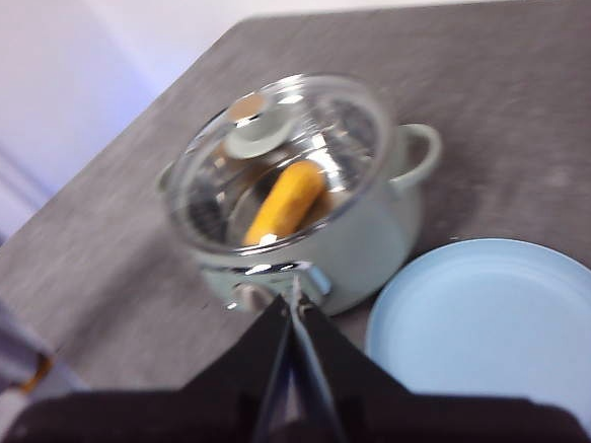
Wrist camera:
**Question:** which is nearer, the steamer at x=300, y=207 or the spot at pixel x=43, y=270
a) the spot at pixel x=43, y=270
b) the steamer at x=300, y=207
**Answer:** b) the steamer at x=300, y=207

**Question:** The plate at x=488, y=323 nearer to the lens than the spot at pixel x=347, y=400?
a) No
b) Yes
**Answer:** a) No

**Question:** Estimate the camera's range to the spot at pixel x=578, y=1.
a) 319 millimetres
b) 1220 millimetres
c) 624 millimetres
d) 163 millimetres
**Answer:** c) 624 millimetres

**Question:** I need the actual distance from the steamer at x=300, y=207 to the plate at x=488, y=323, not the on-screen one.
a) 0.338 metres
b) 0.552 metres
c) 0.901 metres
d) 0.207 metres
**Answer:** d) 0.207 metres

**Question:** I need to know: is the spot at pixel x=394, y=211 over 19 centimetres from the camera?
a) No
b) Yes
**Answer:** b) Yes

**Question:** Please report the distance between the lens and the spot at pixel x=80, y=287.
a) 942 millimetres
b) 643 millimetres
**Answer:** b) 643 millimetres

